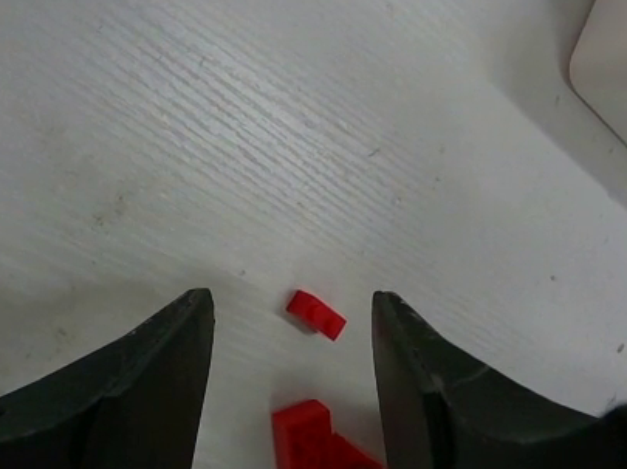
**please estimate depth for point (x=463, y=195)
A rough figure will do.**
It's roughly 9in from the lens.

**Which is farther from the spot the photo was taken from, point (x=274, y=37) or point (x=364, y=335)?**
Point (x=364, y=335) lies farther out.

**Which one is closer to the lens, point (x=133, y=0) or point (x=62, y=455), in this image?**
Point (x=62, y=455) sits closer.

**camera to point (x=290, y=171) distance pls
A rough figure will do.**
7in or so.

**Work out how far point (x=486, y=172) is from the camera's viewpoint. A rough figure will do.**
Roughly 9in.

**Based on this photo, what's the distance between point (x=463, y=195) and point (x=290, y=171)? A rough figure will do.**
roughly 3in

